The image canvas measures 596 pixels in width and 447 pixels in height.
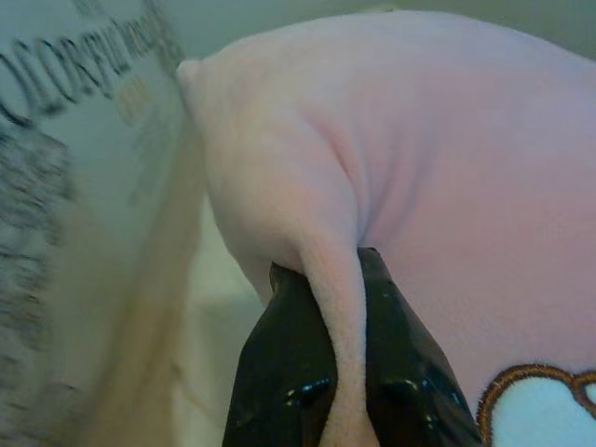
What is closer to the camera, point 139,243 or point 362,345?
point 362,345

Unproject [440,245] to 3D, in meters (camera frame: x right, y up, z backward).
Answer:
(0.039, -0.006, -0.108)

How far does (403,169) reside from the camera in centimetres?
11.5

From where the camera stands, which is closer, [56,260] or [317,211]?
[317,211]

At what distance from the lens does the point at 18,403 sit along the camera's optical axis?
0.223 meters

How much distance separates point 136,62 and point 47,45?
0.273 meters

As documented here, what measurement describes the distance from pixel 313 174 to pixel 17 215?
263 mm

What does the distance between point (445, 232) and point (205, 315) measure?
0.353 meters

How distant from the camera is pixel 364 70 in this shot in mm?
131

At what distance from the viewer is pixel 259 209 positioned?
0.082m

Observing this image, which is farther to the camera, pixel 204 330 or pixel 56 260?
pixel 204 330

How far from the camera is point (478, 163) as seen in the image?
0.394 ft

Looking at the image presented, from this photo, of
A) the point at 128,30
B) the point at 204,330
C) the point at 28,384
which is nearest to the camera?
the point at 28,384

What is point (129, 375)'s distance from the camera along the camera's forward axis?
0.337 metres

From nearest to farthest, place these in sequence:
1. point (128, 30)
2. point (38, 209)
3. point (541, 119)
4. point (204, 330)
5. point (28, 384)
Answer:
point (541, 119), point (28, 384), point (38, 209), point (204, 330), point (128, 30)

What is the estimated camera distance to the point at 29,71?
1.065ft

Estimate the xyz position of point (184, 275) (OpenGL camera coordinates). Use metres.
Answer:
(-0.145, -0.065, -0.473)

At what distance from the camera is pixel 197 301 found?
17.10 inches

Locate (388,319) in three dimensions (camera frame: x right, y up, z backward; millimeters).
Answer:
(14, -16, -63)

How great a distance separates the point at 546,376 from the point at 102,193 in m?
0.408

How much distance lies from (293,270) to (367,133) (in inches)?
2.26

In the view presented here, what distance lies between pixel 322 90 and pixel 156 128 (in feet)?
1.913

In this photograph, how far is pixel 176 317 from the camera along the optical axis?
16.29 inches
